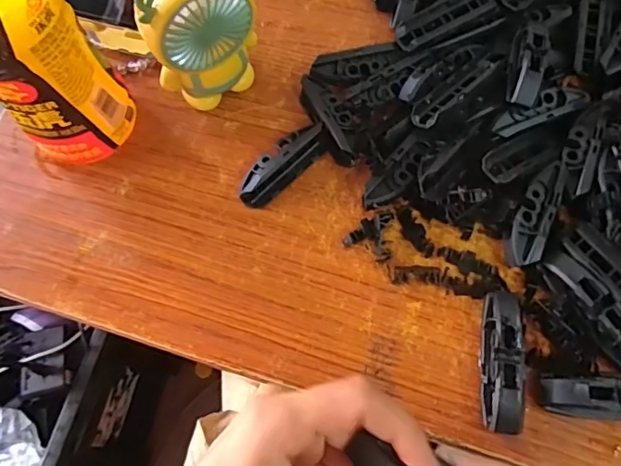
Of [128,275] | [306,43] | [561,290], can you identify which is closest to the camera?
[561,290]

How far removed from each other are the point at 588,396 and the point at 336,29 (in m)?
0.290

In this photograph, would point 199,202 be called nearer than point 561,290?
No

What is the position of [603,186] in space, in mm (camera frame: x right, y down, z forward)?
(173, -28, 305)

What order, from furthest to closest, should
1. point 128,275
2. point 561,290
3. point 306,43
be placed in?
1. point 306,43
2. point 128,275
3. point 561,290

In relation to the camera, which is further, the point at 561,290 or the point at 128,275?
the point at 128,275

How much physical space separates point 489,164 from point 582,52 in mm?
125

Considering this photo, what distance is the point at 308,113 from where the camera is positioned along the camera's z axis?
14.09 inches

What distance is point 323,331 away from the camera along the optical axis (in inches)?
12.29

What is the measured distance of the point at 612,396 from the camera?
27.6 cm

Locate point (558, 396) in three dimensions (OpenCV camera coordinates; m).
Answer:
(0.129, 0.083, 0.281)

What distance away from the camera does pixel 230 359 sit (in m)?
0.309

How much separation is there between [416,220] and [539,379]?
11.0 cm

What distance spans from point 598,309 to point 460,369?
82 mm

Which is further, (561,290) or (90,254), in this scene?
(90,254)

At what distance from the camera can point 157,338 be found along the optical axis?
1.041 ft

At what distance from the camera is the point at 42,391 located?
0.587 m

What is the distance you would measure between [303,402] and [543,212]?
7.33 inches

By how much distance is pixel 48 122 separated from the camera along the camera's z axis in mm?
312

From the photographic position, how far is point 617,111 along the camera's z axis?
312mm

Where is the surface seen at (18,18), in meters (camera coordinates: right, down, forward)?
(-0.139, -0.103, 0.237)

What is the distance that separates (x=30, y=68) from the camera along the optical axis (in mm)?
264

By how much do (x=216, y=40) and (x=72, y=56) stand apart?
8.1cm
